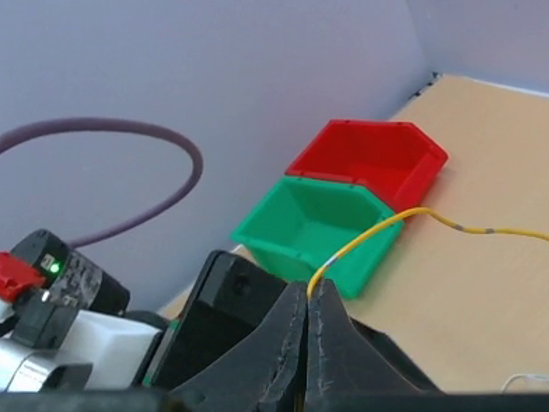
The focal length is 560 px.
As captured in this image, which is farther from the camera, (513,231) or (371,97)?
(371,97)

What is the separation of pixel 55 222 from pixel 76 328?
0.529 metres

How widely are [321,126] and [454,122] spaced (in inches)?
7.98

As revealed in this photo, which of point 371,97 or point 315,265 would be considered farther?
point 371,97

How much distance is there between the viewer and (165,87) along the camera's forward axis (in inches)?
29.03

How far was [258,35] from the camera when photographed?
766 millimetres

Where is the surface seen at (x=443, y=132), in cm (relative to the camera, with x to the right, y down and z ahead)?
(24.2, -10.6, 77.7)

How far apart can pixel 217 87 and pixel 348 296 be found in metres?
0.344

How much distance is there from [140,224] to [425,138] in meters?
0.404

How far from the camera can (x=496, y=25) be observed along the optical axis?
2.469 ft

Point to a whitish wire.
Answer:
(535, 377)

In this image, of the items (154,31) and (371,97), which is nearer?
(154,31)

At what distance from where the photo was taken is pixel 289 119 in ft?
2.731

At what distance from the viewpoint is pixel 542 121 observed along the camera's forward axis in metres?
0.697

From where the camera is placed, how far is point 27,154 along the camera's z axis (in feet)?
2.284

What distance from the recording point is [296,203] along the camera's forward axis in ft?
2.450

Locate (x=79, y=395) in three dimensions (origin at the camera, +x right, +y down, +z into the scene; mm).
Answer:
(-12, 12, 36)

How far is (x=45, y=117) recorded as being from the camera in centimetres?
69.0
